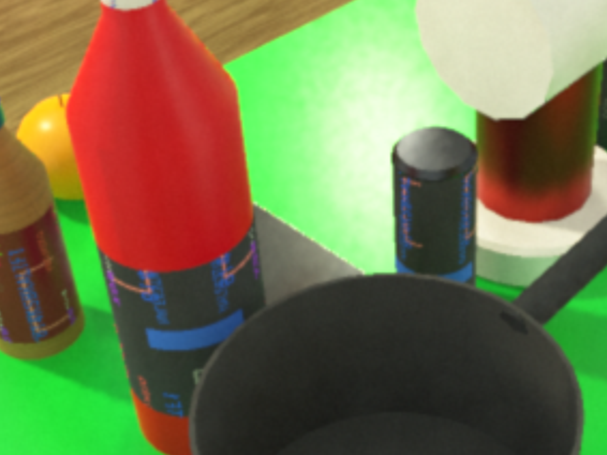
Q1. What's the camera depth reading for the bottle at (11,232)?
A1. Approximately 80.3 cm.

Q2. please estimate depth for the can at (436,202)
A2. The can at (436,202) sits about 78.6 cm away.

Q3. Check: the surface at (221,451) nearer than 100 cm to camera? True or false?
A3. True.

Q4. Relative to the surface at (97,378), how far back does the surface at (350,181) sit?
A4. My estimate is 13.7 cm.

Q5. Checking: how far is the surface at (174,400) from my camera right now?
A5. Somewhere near 75.9 cm.

Q6. What's the depth to the surface at (402,239)?
A6. Maybe 82.0 cm.

